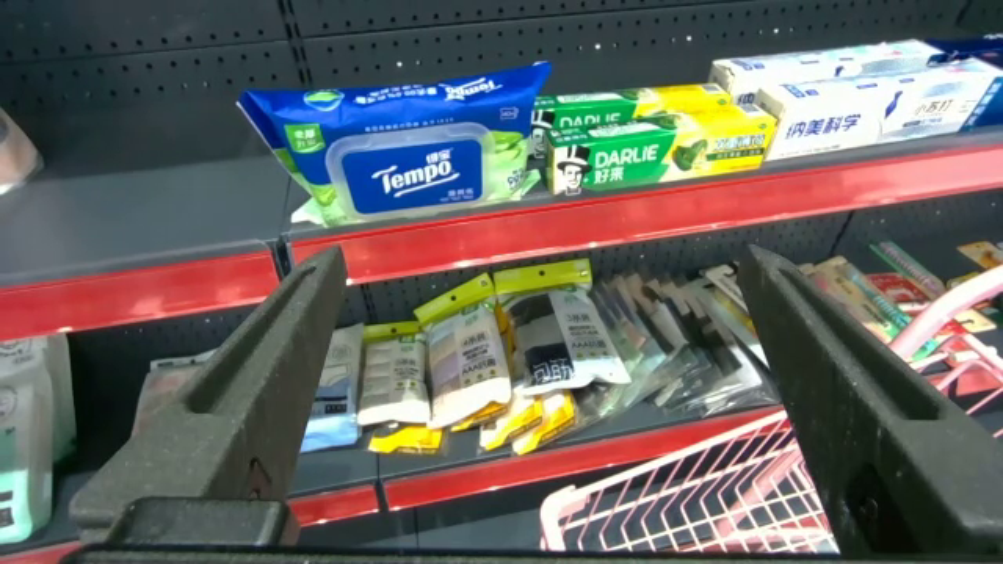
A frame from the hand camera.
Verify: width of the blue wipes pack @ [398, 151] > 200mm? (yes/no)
no
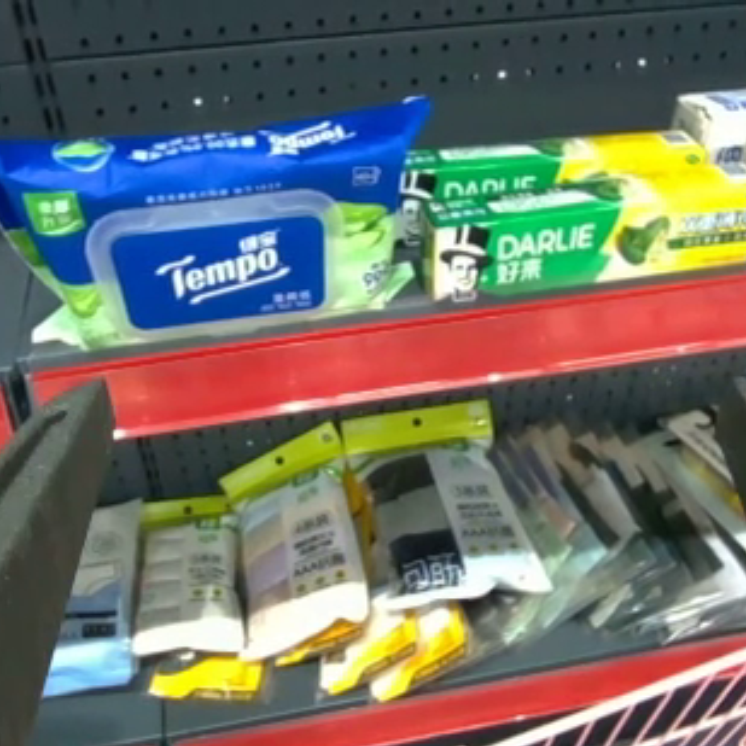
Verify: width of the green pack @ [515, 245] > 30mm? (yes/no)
yes
